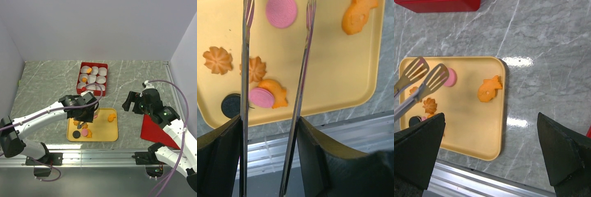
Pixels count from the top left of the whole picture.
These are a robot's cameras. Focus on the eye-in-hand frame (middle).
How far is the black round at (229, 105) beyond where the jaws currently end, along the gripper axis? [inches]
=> For the fingertips to be even with the black round at (229, 105), the arm must advance 3.2 inches.
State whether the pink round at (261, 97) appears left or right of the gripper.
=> Measured against the claw, the pink round at (261, 97) lies left.
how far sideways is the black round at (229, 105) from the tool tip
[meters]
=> Centering the tool tip on the black round at (229, 105) calls for a sideways translation of 0.073 meters left.
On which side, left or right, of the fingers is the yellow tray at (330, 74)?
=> For alignment with the yellow tray at (330, 74), the direction of travel is right.
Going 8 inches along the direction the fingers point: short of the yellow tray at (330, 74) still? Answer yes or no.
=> No
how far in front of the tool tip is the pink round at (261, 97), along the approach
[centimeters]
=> Looking down the gripper's axis, the fingertips are behind the pink round at (261, 97) by 8.6 centimeters.
